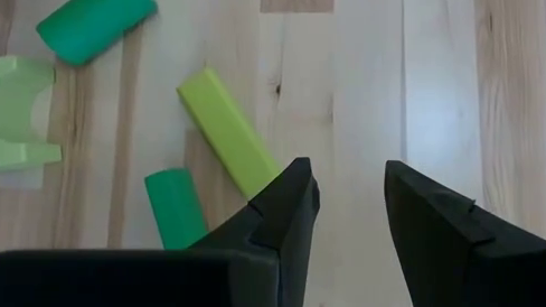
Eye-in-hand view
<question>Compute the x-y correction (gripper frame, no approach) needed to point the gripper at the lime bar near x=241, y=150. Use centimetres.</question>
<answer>left 5.2, down 3.6</answer>
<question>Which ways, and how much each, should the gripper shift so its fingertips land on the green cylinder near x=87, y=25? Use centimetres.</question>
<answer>left 14.0, up 3.0, forward 11.4</answer>
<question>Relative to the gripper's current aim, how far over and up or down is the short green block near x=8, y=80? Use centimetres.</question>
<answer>left 18.2, up 0.2</answer>
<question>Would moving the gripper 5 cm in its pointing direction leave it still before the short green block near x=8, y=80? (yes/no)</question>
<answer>Yes.</answer>
